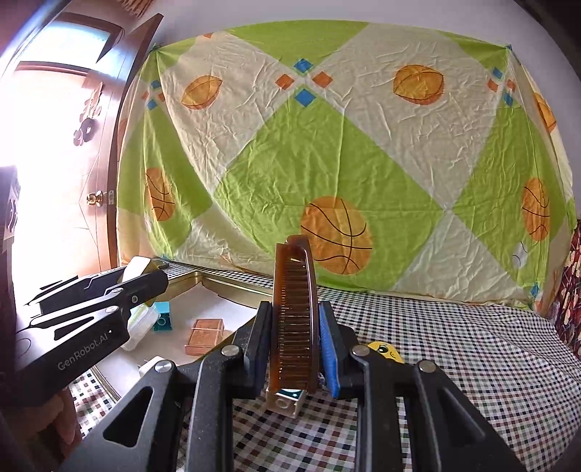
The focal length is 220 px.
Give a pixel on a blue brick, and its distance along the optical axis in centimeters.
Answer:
(162, 317), 26.8 centimeters

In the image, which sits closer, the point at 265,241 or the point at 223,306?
the point at 223,306

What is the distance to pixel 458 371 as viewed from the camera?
20.5 centimetres

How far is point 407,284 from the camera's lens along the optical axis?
431 millimetres

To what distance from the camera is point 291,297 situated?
12.0cm

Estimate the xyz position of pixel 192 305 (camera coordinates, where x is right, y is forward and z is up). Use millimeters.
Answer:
(-176, 354, -97)

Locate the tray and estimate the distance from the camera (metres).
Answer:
(232,285), 0.393 metres

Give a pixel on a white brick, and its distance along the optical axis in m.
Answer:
(283, 399), 0.166 m

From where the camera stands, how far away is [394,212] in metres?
0.41

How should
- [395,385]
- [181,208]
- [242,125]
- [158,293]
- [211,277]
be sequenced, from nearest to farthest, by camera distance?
1. [395,385]
2. [158,293]
3. [211,277]
4. [242,125]
5. [181,208]

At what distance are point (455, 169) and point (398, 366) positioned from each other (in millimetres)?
468

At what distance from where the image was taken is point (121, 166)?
55.4cm

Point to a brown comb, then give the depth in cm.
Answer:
(294,309), 11.6 cm

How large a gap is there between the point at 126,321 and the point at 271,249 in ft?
1.39

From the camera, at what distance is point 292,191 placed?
0.46 m

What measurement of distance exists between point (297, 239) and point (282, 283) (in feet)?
0.11

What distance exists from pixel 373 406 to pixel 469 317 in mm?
458

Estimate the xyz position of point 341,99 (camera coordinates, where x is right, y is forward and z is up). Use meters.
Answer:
(0.104, 0.393, 0.325)

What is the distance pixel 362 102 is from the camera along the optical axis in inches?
15.09

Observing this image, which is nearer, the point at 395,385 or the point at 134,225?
the point at 395,385

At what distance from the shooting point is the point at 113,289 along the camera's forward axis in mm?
103
